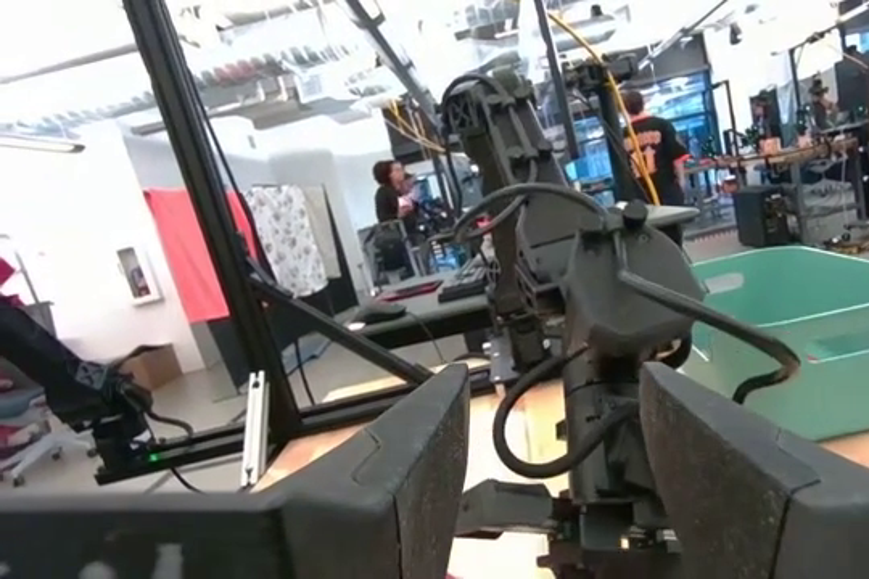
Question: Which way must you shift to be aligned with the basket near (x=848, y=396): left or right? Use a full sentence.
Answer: To grasp the basket near (x=848, y=396), the jaws have to slide right.

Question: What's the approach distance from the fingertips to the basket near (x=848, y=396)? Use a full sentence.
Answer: Depth-wise, along the approach, the basket near (x=848, y=396) lies in front of the fingers by 10.4 inches.

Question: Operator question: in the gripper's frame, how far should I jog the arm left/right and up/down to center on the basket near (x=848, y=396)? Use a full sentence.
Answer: To line the gripper up with the basket near (x=848, y=396) in its own frame, it should move 10.3 inches to the right and 6.7 inches down.

